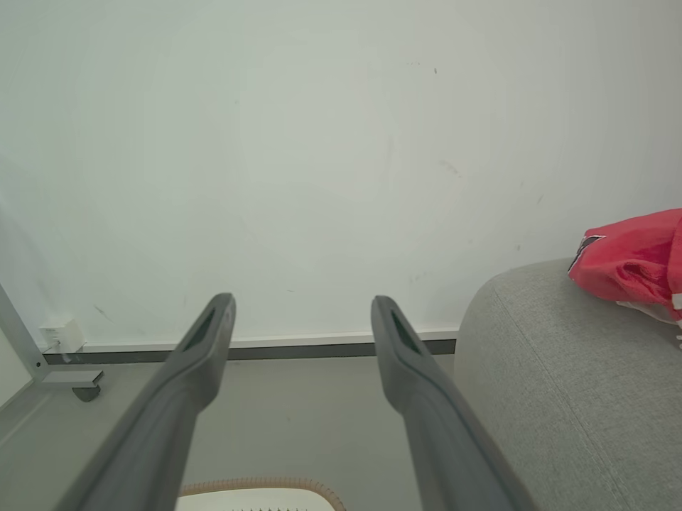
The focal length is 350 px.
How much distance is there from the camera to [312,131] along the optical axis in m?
0.662

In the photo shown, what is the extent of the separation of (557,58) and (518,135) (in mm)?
121

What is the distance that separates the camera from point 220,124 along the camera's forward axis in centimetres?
66.7

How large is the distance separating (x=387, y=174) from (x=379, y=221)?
0.094 metres

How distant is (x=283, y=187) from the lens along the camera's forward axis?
70.6cm

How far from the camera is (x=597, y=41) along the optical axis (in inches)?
22.78

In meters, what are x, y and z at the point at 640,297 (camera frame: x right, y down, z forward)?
(0.230, 0.033, 0.280)

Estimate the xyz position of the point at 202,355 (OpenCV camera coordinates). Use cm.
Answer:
(-3.3, 2.4, 8.0)

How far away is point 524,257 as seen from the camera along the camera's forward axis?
2.380ft

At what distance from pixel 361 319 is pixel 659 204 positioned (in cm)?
59.6

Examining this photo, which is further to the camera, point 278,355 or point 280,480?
point 278,355

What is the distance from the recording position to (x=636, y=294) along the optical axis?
27.9 cm

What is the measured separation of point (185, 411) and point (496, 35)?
0.696m

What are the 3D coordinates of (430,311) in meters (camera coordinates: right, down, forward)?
(0.197, 0.125, 0.792)

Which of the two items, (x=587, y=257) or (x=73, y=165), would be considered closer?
(x=587, y=257)

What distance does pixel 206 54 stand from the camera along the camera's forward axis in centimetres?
62.3

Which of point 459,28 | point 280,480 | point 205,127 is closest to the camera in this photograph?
point 280,480

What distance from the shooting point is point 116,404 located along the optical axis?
0.779 m

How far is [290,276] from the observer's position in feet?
2.571

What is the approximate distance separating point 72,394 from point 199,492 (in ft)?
2.195

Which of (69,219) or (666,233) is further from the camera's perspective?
(69,219)

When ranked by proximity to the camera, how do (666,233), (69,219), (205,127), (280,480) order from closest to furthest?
1. (666,233)
2. (280,480)
3. (205,127)
4. (69,219)

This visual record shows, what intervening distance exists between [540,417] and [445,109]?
1.677 ft
